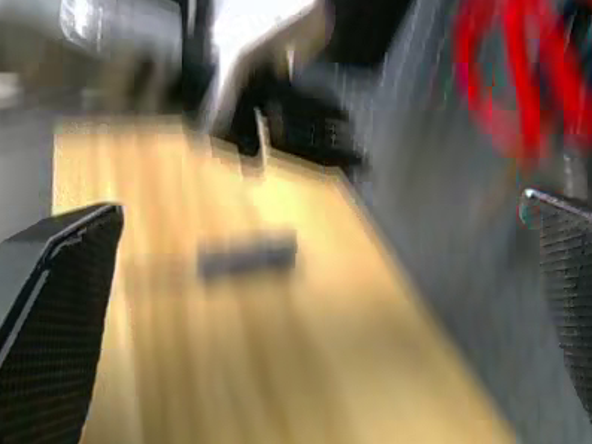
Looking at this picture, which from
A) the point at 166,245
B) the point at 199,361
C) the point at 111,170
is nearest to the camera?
the point at 199,361

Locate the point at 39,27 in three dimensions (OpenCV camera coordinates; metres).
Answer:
(-0.114, -0.086, 0.249)

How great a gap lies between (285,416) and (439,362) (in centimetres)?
13.1

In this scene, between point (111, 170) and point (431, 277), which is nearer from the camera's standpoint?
point (431, 277)

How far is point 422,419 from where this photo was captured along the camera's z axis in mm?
418

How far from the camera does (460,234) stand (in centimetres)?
43.9

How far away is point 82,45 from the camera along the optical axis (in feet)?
0.855

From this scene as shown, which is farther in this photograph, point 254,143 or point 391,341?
point 391,341

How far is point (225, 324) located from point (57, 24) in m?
0.271

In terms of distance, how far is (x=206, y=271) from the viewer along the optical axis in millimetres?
499

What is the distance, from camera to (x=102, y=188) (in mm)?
577

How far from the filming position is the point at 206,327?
0.454m

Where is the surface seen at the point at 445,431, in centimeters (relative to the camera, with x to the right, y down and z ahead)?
(10.1, 14.2, 41.3)

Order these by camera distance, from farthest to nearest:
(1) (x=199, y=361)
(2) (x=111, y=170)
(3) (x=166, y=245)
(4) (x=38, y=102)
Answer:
(2) (x=111, y=170), (3) (x=166, y=245), (1) (x=199, y=361), (4) (x=38, y=102)

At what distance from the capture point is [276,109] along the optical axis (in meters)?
0.311

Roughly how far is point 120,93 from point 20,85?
0.046m

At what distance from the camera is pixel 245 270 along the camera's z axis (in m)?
0.509

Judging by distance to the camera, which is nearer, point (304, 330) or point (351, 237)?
point (304, 330)

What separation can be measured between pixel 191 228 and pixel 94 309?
1.504 feet

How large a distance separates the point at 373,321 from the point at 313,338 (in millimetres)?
55

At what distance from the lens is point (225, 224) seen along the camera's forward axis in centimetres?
55.5

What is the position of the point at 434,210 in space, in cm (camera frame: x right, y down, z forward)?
(10.8, -0.9, 46.6)

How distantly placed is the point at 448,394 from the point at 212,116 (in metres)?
0.274
